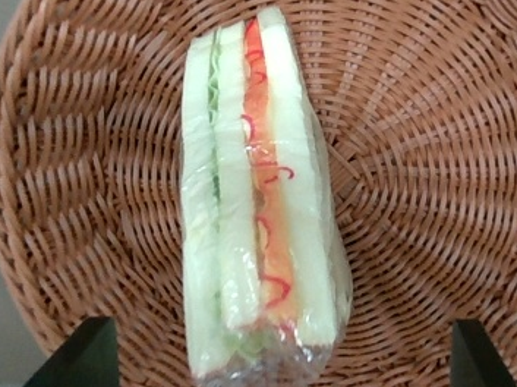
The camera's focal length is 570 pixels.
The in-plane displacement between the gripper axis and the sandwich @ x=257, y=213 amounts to 1 cm left and 2 cm up.
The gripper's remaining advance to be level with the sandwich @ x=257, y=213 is 4 cm.
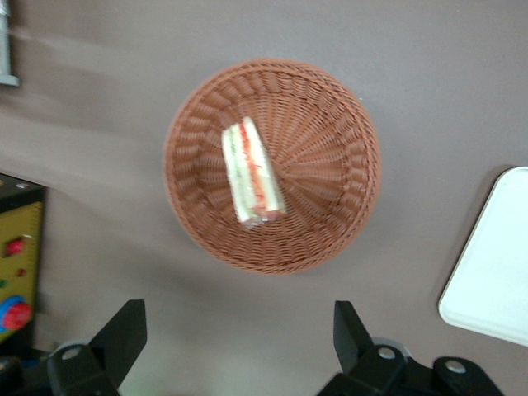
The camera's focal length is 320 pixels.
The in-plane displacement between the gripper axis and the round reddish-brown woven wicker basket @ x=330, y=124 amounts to 10 cm right and 11 cm up.
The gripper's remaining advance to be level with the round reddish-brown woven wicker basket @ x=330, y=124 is 31 cm.
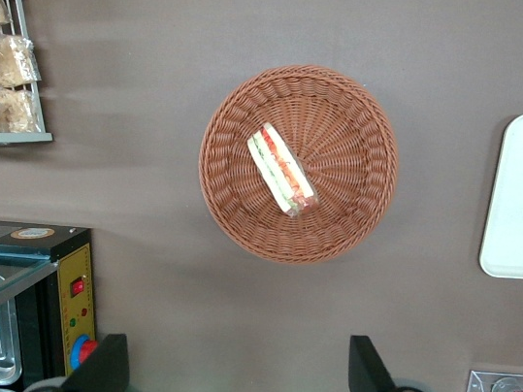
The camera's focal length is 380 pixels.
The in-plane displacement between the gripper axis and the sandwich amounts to 3 cm right and 6 cm up.
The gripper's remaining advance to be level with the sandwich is 37 cm.
